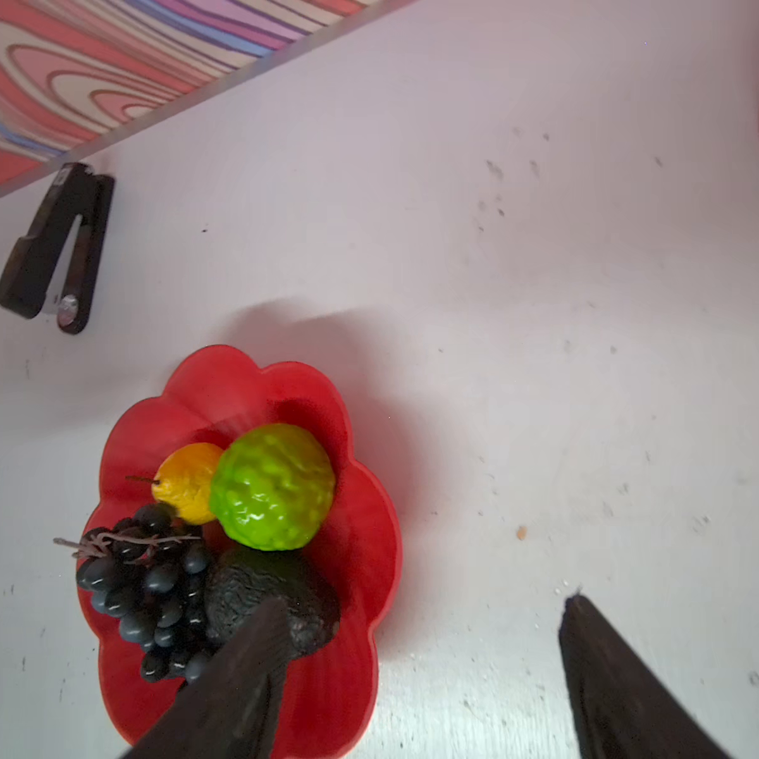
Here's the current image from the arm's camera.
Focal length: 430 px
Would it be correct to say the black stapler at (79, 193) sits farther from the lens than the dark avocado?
Yes.
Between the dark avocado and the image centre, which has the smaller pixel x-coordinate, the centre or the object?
The object.
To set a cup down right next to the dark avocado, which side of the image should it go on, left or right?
Left.
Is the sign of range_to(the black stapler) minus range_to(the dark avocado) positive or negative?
Positive.
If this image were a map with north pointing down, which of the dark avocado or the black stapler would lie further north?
The dark avocado.
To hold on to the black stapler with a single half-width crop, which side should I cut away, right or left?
Right.
